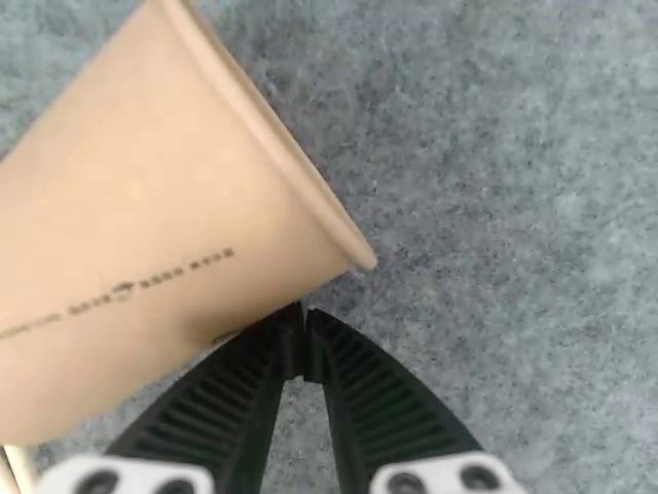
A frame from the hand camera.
By how much does the camera's distance to pixel column 602, row 257 exceed its distance to pixel column 384, row 396? No need to be exact. approximately 57 mm
Determine the additional camera distance of pixel column 537, row 378 over pixel column 364, row 402. No need to be exact. approximately 58 mm
the depth at pixel column 571, row 57? No need to be exact. approximately 150 mm
What's the depth to pixel column 580, row 54? No need to be exact. approximately 150 mm
Looking at this photo, what's the depth of pixel column 386, row 132? No need to be exact. approximately 147 mm
Say how far pixel column 571, row 57 is from pixel column 384, row 396. No need to be exact. approximately 126 mm
